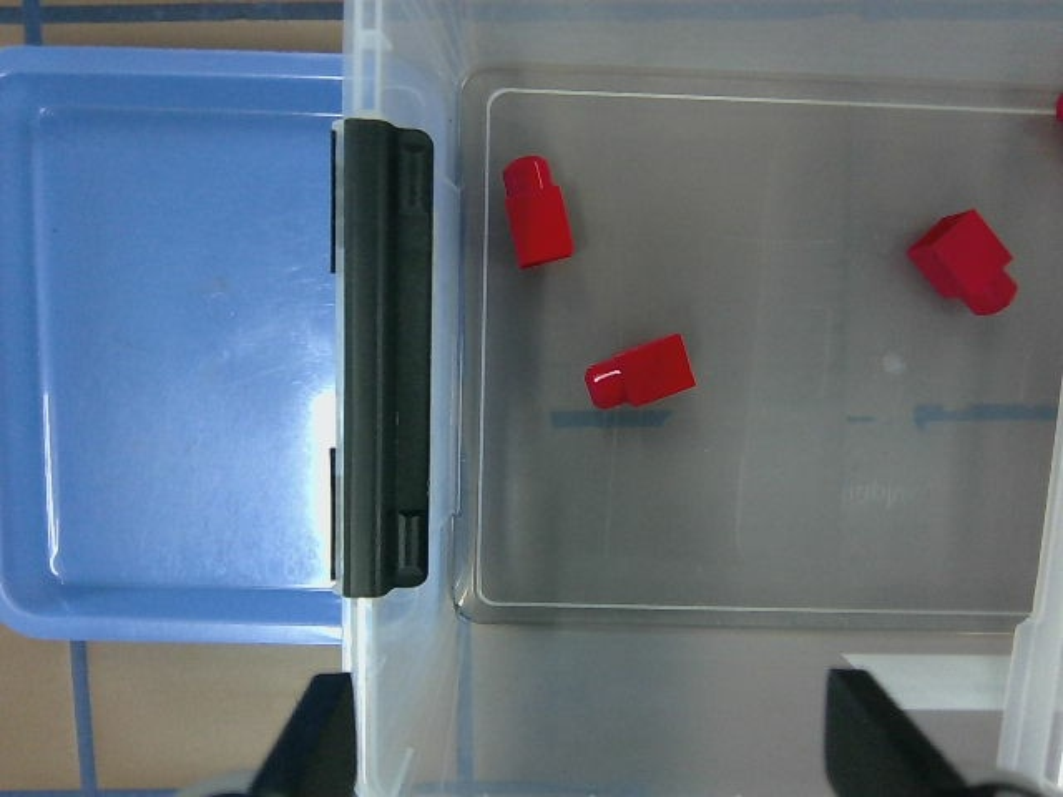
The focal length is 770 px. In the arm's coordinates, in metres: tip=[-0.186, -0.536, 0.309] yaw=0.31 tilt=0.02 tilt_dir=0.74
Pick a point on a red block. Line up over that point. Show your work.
Red block: pixel (960, 256)
Where the gripper would land: (549, 445)
Error right in the image ≈ 0.231 m
Error up in the image ≈ 0.109 m
Image right, in the arm's axes = (cos(yaw), sin(yaw)) = (cos(0.31), sin(0.31)) = (0.952, 0.305)
Image up, in the arm's axes = (-sin(yaw), cos(yaw)) = (-0.305, 0.952)
Move = error right * image right + error up * image up = 0.231 * (0.952, 0.305) + 0.109 * (-0.305, 0.952) = (0.187, 0.174) m
New position = tip + move = (-0.186, -0.536) + (0.187, 0.174) = (0.001, -0.362) m
Length of the move = sqrt(0.187^2 + 0.174^2) = 0.255 m
Lined up to begin with (within 0.02 m)? 0.255 >= 0.02, so no
